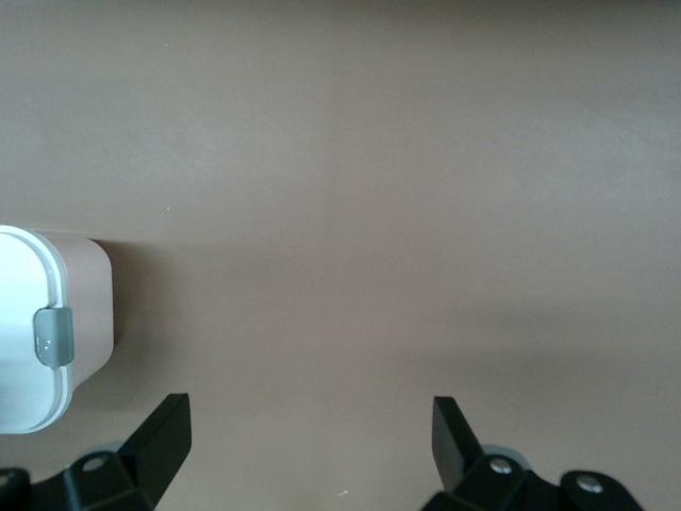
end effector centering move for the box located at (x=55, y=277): 30.2 cm left, then 0.5 cm up.
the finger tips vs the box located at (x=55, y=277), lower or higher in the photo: Lower.
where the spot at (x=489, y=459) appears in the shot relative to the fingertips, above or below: Below.
